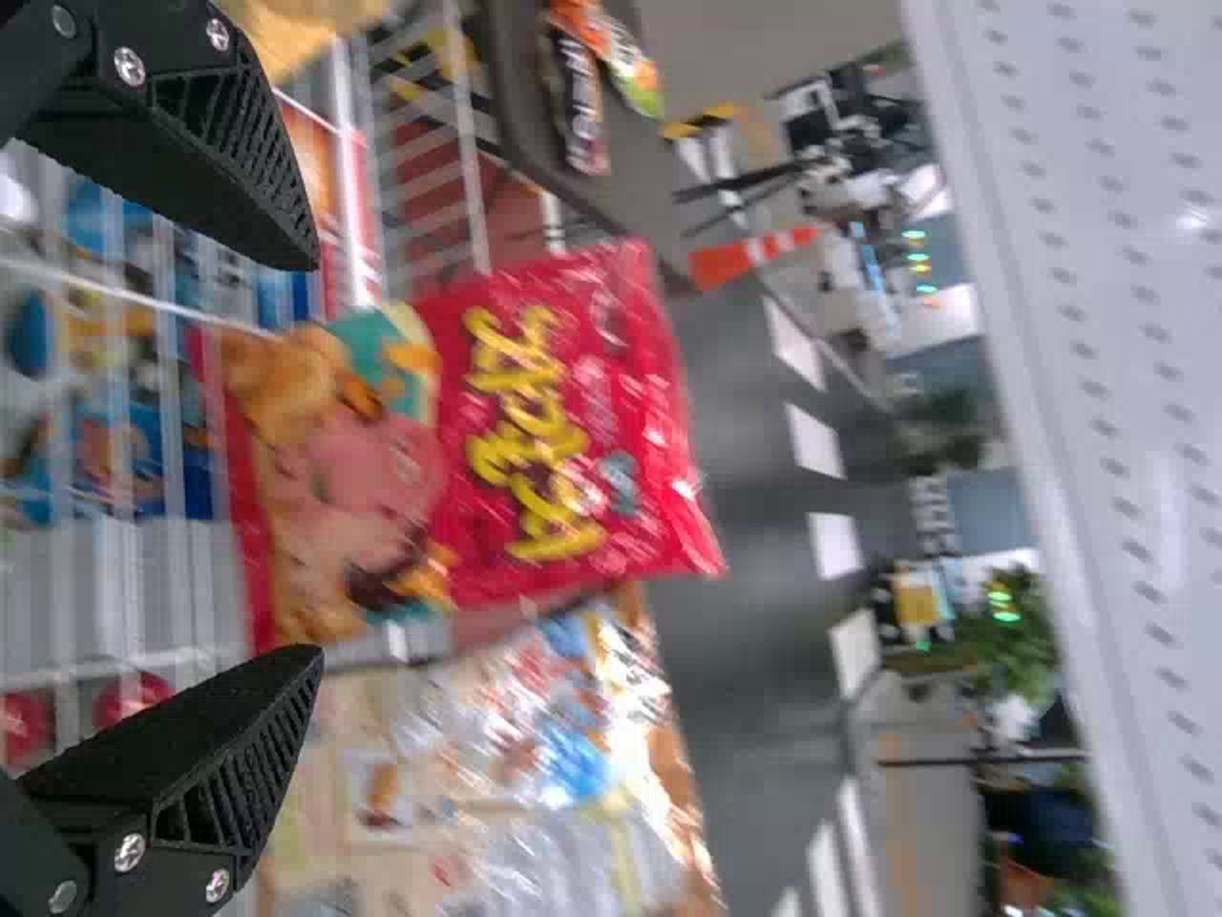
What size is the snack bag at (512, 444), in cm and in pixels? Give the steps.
Real size: about 23.1 cm
Edge pixels: (232, 508), (686, 405)
Size in pixels = sqrt((686 - 232)^2 + (508 - 405)^2) = 466 px
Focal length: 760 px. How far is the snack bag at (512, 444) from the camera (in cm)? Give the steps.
Depth = focal length * real size / size in pixels = 760 * 23.1 / 466 = 37.7 cm
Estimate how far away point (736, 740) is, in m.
3.618
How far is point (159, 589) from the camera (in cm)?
43.2
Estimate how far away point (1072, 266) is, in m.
0.293
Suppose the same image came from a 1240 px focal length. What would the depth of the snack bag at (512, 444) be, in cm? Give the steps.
Depth = focal length * real size / size in pixels = 1240 * 23.1 / 466 = 61.5 cm
